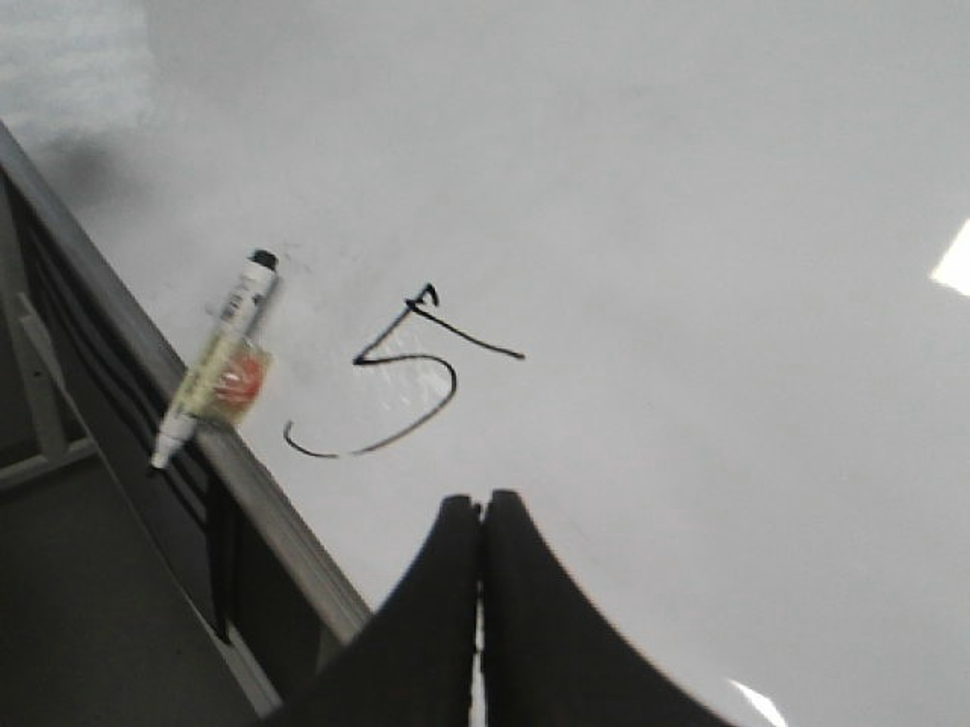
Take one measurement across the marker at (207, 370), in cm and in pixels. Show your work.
Real size ≈ 12.0 cm
Opposite edges: (154, 466), (272, 254)
Apparent size = √((272 - 154)² + (466 - 254)²) = 243 px
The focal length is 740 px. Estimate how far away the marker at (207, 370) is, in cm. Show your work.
Distance = focal length × real size / apparent size = 740 × 12.0 / 243 = 36.5 cm
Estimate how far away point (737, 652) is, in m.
0.269
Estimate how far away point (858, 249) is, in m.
0.288
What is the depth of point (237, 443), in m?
0.381
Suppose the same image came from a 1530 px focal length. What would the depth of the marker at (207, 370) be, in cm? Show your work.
Distance = focal length × real size / apparent size = 1530 × 12.0 / 243 = 75.6 cm
